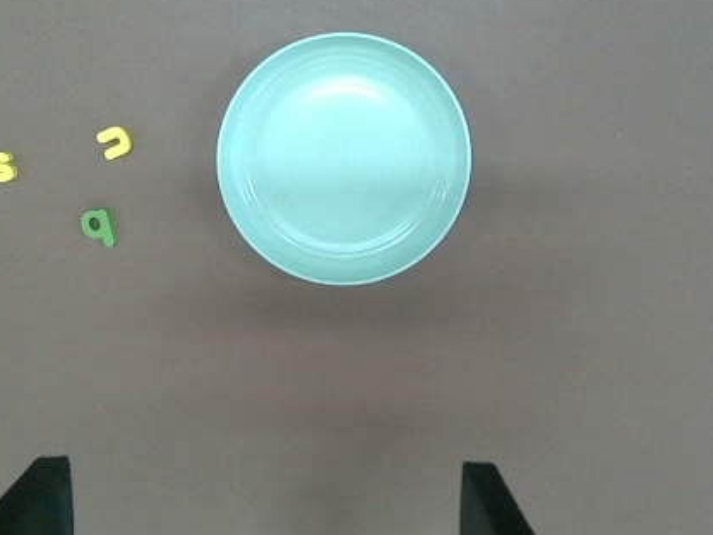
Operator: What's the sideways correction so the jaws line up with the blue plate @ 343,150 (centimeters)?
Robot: About 3.6 centimeters right, I think.
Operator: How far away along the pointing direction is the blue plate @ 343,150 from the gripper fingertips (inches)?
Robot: Approximately 15.1 inches.
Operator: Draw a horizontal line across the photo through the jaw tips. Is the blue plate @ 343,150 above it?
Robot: Yes.
